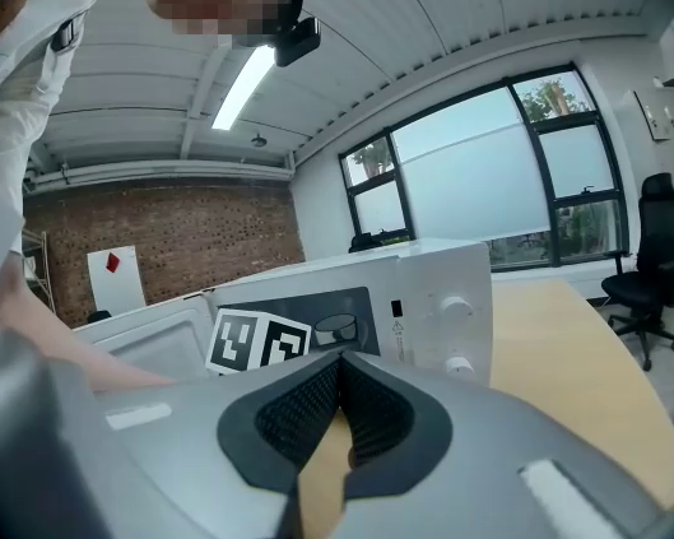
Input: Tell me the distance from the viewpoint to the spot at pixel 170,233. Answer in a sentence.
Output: It's about 2.13 m away.
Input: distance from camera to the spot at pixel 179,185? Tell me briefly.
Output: 2.17 m, roughly.
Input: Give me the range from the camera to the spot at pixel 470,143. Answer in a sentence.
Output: The camera is 1.70 m from the spot at pixel 470,143.
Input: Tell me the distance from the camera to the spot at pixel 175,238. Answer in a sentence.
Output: It's 2.18 m away.
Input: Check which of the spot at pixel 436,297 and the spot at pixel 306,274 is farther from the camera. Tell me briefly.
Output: Farther: the spot at pixel 306,274
